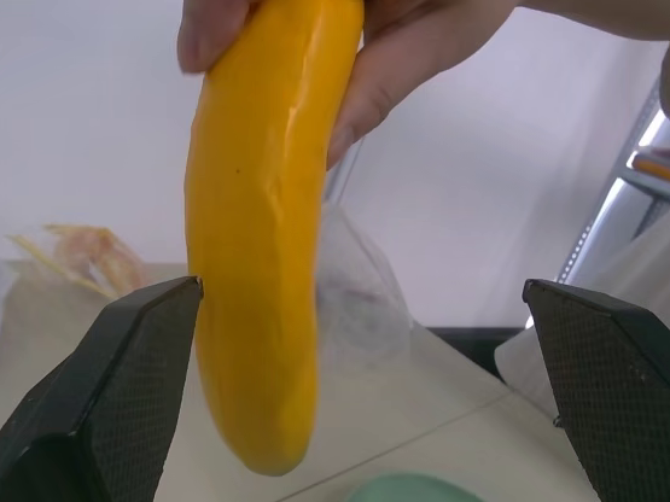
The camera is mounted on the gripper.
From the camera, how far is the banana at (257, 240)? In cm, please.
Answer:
It's 9.8 centimeters away.
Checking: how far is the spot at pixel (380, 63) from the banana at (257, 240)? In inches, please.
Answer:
My estimate is 2.7 inches.
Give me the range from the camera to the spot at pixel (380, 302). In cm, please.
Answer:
It's 57.0 centimeters away.
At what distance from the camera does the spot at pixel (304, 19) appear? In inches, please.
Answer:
4.0 inches from the camera.
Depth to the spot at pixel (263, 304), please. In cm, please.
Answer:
Approximately 10.0 centimeters.
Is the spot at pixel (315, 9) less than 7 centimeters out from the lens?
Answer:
no
